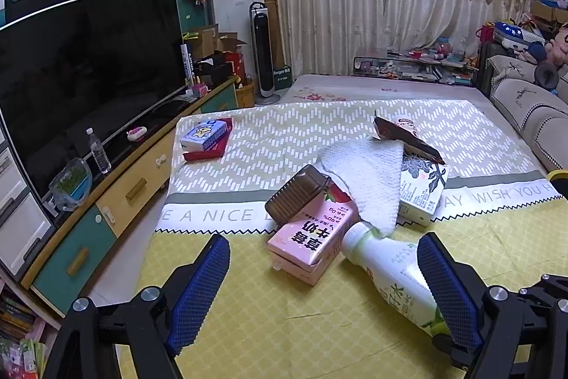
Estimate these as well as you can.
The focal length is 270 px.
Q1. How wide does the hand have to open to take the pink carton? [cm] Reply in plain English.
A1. About 5.5 cm, judging by the image.

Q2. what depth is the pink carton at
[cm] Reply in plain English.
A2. About 22.7 cm from the camera.

